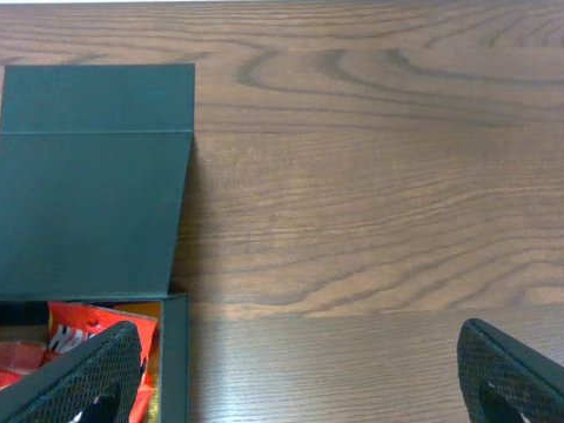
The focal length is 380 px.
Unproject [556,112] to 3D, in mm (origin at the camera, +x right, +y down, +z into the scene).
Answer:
(310, -112, 416)

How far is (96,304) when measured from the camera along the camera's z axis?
0.322 metres

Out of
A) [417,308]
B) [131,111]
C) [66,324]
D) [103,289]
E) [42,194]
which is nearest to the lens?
[103,289]

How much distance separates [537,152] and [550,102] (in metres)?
0.062

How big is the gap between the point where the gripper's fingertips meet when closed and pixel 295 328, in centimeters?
29.2

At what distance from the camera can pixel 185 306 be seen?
1.192 feet

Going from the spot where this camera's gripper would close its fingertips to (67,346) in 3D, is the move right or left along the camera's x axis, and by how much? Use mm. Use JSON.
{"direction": "left", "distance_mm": 177}

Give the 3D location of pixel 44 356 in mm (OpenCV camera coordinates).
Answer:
(-190, 116, 309)

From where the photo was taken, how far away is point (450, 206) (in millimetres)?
397

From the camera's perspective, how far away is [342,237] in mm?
390

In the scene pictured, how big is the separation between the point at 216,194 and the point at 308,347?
178 mm

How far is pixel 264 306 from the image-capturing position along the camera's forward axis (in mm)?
378

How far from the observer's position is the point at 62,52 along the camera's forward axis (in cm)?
41.7

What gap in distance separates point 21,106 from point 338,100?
334 millimetres

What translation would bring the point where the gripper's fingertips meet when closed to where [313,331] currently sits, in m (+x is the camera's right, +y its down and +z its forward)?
(0.028, 0.084, 0.280)

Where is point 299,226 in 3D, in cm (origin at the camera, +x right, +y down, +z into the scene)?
(1.8, 1.5, 39.1)

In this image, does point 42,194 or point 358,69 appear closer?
point 42,194

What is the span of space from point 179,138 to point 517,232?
14.52 inches

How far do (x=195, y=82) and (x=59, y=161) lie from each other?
0.157 meters

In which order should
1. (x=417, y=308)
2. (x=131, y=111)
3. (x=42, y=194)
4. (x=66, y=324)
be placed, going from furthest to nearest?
(x=131, y=111) > (x=417, y=308) > (x=42, y=194) > (x=66, y=324)

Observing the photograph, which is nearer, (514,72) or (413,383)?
(413,383)

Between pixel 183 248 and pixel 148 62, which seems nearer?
pixel 183 248

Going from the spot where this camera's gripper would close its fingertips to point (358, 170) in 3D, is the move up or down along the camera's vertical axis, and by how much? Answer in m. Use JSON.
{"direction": "up", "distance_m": 0.077}

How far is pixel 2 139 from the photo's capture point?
39.0 centimetres

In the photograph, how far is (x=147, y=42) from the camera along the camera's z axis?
1.379 ft

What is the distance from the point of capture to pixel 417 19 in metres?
0.431

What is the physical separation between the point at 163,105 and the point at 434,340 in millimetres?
369
